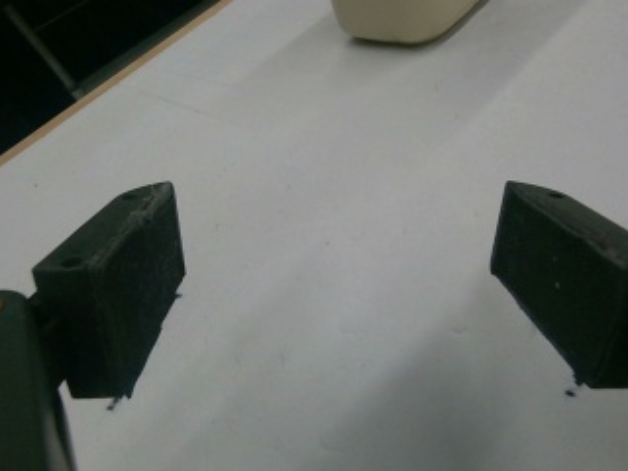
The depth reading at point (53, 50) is 54.8 inches.
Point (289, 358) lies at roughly 5.5 inches from the camera.
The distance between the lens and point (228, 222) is 7.8 inches.
